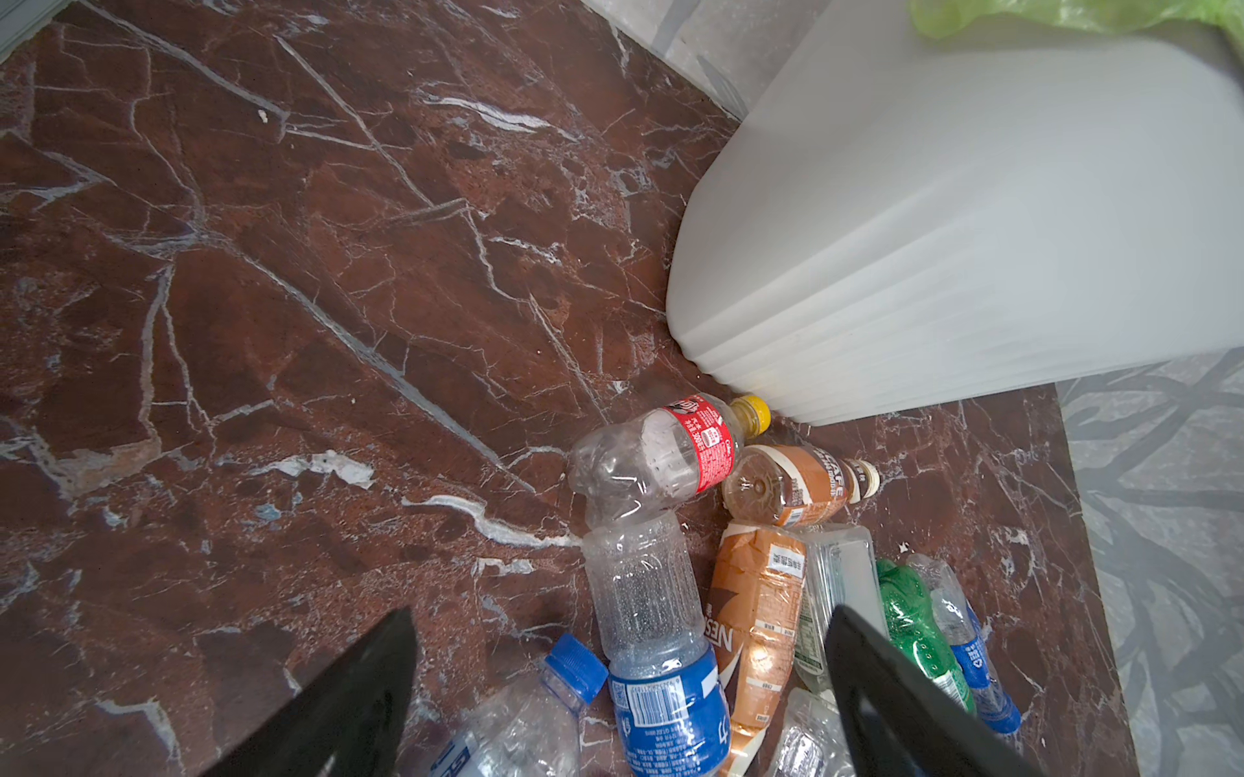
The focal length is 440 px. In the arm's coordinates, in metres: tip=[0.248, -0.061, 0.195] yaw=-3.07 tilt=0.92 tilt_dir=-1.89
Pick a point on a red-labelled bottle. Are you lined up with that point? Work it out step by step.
Red-labelled bottle: at (672, 451)
Spot straight below the gripper: (466, 593)
Offset right in the picture ≈ 0.104 m
Offset up in the picture ≈ 0.075 m
Picture right, in the arm's axes = (cos(yaw), sin(yaw)) = (cos(-3.07), sin(-3.07)) = (-0.997, -0.072)
Picture up, in the arm's axes = (-sin(yaw), cos(yaw)) = (0.072, -0.997)
Move = offset right × picture right + offset up × picture up = 0.104 × (-0.997, -0.072) + 0.075 × (0.072, -0.997) = (-0.098, -0.082) m
New position = tip + move = (0.248, -0.061) + (-0.098, -0.082) = (0.150, -0.143) m
Distance to move = √((-0.098)² + (-0.082)²) = 0.128 m
Lined up (within 0.02 m)? 0.128 ≥ 0.02, so no
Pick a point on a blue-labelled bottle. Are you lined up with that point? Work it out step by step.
Blue-labelled bottle: at (662, 678)
Spot straight below the gripper: (466, 593)
Offset right in the picture ≈ 0.093 m
Offset up in the picture ≈ -0.038 m
Picture right, in the arm's axes = (cos(yaw), sin(yaw)) = (cos(-3.07), sin(-3.07)) = (-0.997, -0.072)
Picture up, in the arm's axes = (-sin(yaw), cos(yaw)) = (0.072, -0.997)
Move = offset right × picture right + offset up × picture up = 0.093 × (-0.997, -0.072) + (-0.038) × (0.072, -0.997) = (-0.095, 0.031) m
New position = tip + move = (0.248, -0.061) + (-0.095, 0.031) = (0.153, -0.030) m
Distance to move = √((-0.095)² + 0.031²) = 0.100 m
Lined up (within 0.02 m)? 0.100 ≥ 0.02, so no
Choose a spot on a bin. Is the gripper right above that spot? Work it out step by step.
Bin: at (976, 234)
Spot straight below the gripper: (466, 593)
Offset right in the picture ≈ 0.151 m
Offset up in the picture ≈ 0.133 m
Picture right, in the arm's axes = (cos(yaw), sin(yaw)) = (cos(-3.07), sin(-3.07)) = (-0.997, -0.072)
Picture up, in the arm's axes = (-sin(yaw), cos(yaw)) = (0.072, -0.997)
Move = offset right × picture right + offset up × picture up = 0.151 × (-0.997, -0.072) + 0.133 × (0.072, -0.997) = (-0.141, -0.143) m
New position = tip + move = (0.248, -0.061) + (-0.141, -0.143) = (0.107, -0.204) m
Distance to move = √((-0.141)² + (-0.143)²) = 0.201 m
Lined up (within 0.02 m)? 0.201 ≥ 0.02, so no
